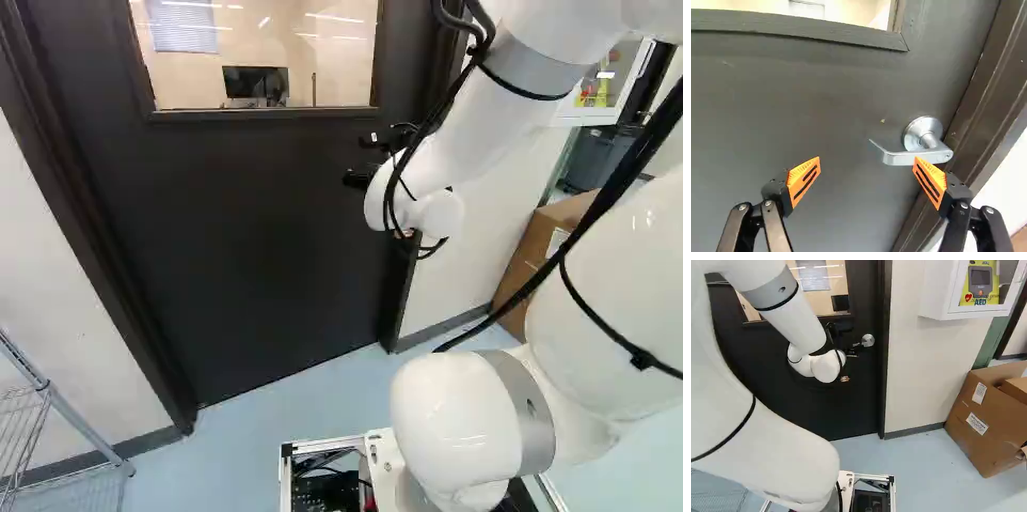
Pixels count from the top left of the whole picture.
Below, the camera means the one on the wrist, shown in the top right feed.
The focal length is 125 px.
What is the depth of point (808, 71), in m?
0.179
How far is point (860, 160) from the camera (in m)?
0.268
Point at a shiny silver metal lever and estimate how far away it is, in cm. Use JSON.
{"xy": [898, 159], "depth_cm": 19.3}
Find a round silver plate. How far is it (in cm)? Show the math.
Pixel: (912, 132)
Endpoints: (903, 143), (939, 121)
Apparent size = √((939 − 903)² + (143 − 121)²) = 42 px
Actual size ≈ 8.4 cm
Depth = focal length × actual size / apparent size = 125 × 8.4 / 42 = 25.0 cm
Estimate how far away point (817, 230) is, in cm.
34.9
